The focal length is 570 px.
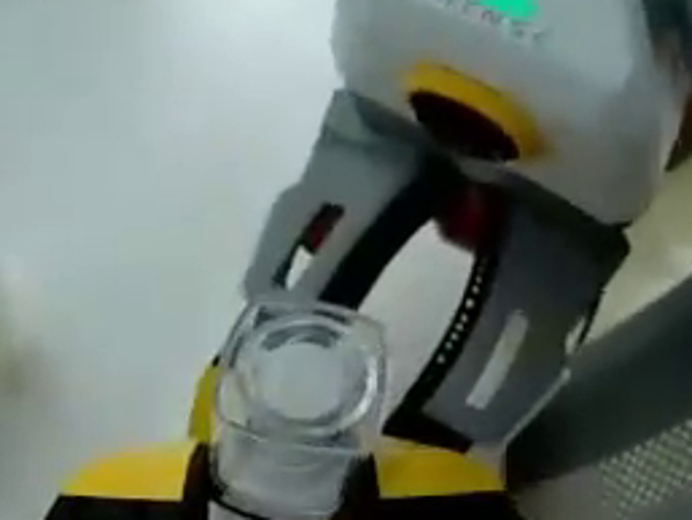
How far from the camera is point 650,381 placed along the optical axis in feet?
0.600

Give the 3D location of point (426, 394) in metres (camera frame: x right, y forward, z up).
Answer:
(0.021, 0.142, -0.034)

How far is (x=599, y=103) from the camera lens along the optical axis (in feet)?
0.258

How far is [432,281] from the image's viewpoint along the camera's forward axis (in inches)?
10.38

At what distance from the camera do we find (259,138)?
12.29 inches

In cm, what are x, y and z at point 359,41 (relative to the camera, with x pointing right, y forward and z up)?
(0.3, 9.9, 3.9)

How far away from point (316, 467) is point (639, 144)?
0.080 meters

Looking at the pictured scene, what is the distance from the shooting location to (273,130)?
318mm

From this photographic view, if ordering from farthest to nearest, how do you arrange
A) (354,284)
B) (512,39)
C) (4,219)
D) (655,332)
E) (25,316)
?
1. (4,219)
2. (25,316)
3. (655,332)
4. (354,284)
5. (512,39)

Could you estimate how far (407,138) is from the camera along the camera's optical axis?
14.3cm

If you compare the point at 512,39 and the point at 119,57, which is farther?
the point at 119,57

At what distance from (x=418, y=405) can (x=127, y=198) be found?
0.193 meters

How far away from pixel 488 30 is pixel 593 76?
0.057 feet

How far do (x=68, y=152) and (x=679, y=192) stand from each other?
1853 mm

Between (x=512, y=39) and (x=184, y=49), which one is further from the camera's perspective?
(x=184, y=49)

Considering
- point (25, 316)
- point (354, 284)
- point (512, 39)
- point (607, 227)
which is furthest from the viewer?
point (25, 316)

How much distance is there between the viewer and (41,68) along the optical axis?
0.333 metres

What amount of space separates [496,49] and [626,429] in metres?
0.168

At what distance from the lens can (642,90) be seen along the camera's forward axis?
0.254ft

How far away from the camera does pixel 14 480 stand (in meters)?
0.172

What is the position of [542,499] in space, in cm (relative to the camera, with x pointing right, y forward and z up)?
(7.9, 20.2, -9.5)

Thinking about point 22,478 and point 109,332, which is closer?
point 22,478

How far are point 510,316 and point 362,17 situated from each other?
3.19 inches
